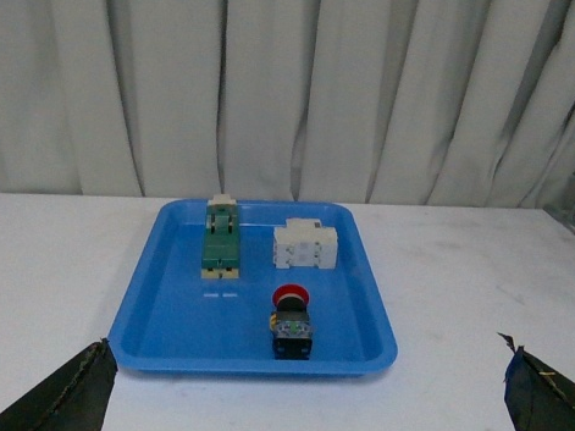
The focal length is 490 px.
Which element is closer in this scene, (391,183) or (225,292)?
(225,292)

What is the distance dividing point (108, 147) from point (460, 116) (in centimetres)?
49.5

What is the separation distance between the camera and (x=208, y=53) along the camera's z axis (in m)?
0.627

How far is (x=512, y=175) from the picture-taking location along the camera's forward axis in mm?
743

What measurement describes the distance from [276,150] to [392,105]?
17.1 cm

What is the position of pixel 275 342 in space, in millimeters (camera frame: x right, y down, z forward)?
(-11, 115, 437)

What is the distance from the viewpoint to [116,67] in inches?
25.11

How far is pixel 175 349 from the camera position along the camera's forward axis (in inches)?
17.98

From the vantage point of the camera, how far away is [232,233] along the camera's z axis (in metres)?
0.601

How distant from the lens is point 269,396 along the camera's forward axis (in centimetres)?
41.5

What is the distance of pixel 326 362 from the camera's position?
42.1 centimetres

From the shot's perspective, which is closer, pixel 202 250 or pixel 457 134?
pixel 202 250

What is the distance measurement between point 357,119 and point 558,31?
271 mm

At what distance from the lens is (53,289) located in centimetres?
53.3

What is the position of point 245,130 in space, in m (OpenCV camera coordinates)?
(-0.059, -0.119, 0.688)

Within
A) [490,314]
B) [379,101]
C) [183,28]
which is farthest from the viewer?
[379,101]

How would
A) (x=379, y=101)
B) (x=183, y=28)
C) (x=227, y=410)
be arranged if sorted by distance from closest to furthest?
(x=227, y=410) → (x=183, y=28) → (x=379, y=101)

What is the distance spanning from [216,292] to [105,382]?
1.495 feet

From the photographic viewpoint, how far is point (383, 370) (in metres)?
0.453

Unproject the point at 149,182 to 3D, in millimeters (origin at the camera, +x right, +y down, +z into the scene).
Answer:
(-208, -50, 729)

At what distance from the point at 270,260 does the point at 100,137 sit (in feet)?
1.000

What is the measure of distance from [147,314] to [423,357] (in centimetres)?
28.0
